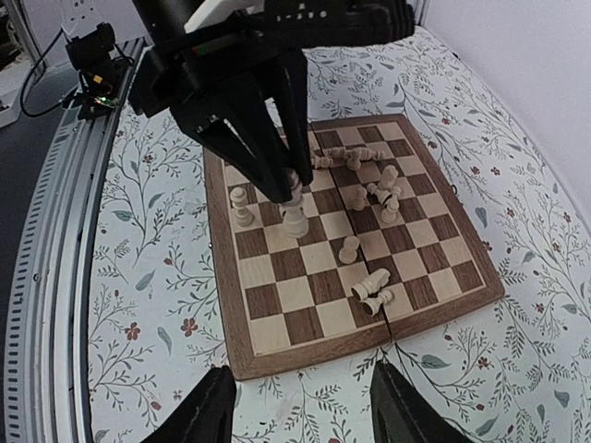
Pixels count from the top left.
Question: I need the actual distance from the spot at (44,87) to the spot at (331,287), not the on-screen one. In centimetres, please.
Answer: 77.6 centimetres

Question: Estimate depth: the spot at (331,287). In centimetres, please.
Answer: 28.5 centimetres

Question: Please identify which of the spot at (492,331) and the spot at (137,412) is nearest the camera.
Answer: the spot at (137,412)

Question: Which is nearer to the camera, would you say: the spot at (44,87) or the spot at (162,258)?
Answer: the spot at (162,258)

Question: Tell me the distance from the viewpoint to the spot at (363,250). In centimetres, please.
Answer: 30.6 centimetres

